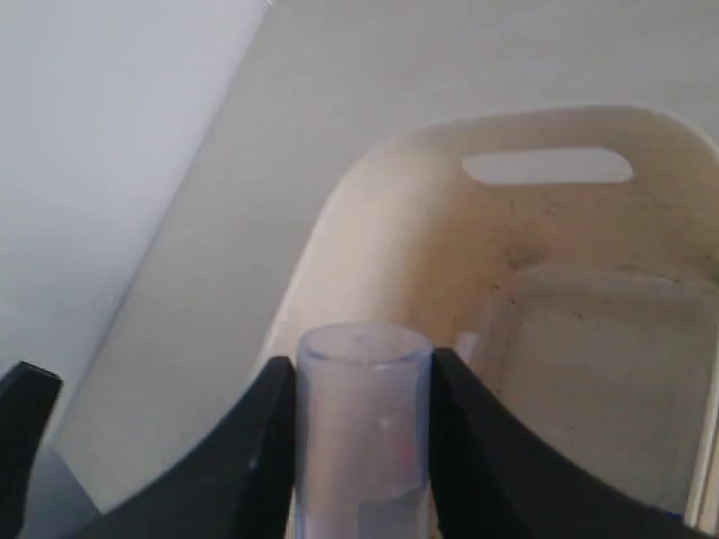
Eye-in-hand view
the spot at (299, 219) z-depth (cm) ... 55.0
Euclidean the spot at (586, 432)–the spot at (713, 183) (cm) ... 15.7
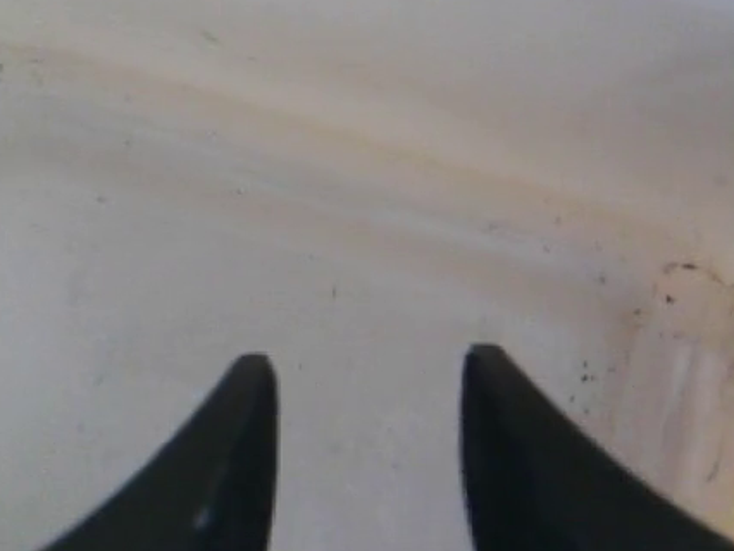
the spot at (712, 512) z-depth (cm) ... 21.5
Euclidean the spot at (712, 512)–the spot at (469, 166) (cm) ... 10.2
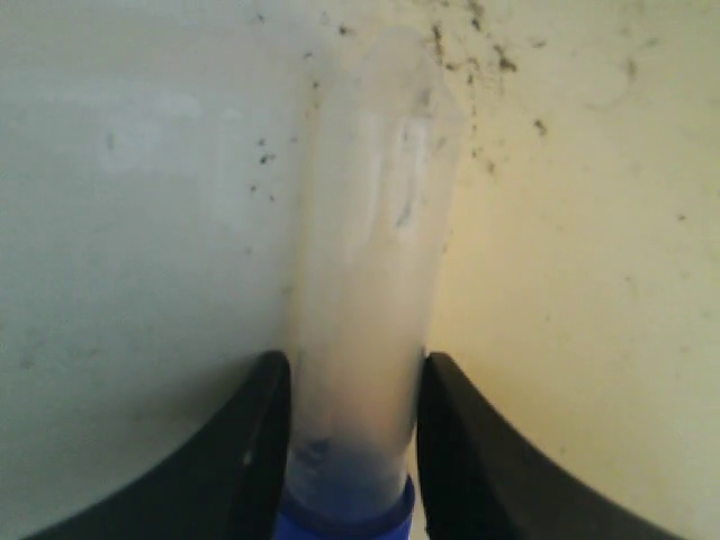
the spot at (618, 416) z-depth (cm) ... 9.8
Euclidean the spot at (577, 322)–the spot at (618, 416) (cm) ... 1.7
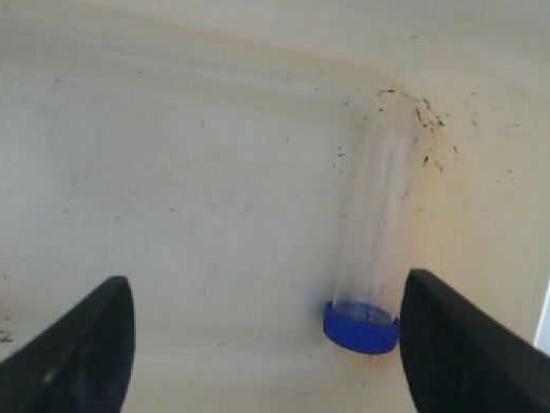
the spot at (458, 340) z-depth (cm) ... 9.4
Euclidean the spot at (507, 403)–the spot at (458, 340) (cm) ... 1.7
